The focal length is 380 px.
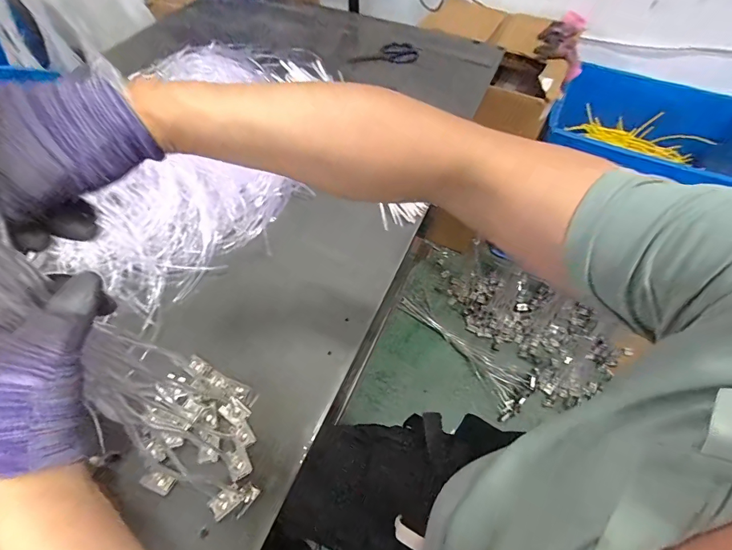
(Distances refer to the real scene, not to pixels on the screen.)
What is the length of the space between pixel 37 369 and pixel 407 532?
0.405 metres

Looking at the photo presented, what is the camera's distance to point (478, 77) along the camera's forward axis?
1.062 meters

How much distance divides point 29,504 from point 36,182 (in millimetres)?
173

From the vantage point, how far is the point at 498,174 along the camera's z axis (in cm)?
25.8

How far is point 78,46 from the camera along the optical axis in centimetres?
196.1

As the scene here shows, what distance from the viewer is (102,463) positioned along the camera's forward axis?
45.0cm

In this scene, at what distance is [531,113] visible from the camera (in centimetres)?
103.0

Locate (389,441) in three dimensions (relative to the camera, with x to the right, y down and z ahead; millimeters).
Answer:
(37, 269, 611)

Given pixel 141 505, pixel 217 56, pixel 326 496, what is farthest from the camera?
pixel 217 56

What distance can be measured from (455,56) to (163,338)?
39.09 inches

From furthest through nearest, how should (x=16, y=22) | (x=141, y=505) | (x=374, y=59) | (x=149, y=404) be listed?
1. (x=16, y=22)
2. (x=374, y=59)
3. (x=149, y=404)
4. (x=141, y=505)

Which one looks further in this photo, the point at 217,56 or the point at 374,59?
the point at 374,59

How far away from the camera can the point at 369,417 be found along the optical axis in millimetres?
1196

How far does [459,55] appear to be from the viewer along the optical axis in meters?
1.026

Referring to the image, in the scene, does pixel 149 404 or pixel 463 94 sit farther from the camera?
pixel 463 94

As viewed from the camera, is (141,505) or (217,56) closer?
(141,505)

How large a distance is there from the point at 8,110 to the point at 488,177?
0.271 m

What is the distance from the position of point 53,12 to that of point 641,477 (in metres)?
2.789

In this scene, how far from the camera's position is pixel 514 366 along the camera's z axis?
4.280 feet

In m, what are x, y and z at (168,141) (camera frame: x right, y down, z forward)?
(-0.121, -0.081, 0.230)

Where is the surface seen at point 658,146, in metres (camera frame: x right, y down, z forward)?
(1.026, -0.452, 1.325)

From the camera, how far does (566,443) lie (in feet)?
0.801

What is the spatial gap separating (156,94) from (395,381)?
1.183 metres
